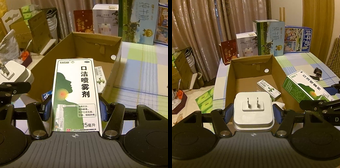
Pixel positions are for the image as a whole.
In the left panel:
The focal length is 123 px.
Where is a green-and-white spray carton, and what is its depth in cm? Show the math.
Position in the image: (76, 96)
Edges: (52, 95), (98, 95)
Apparent span = 98 - 52 = 46 px
True span ≈ 4.9 cm
Depth = focal length × true span / apparent span = 123 × 4.9 / 46 = 13.1 cm
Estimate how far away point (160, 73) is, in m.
0.417
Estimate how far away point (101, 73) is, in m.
0.435
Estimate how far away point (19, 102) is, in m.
0.415
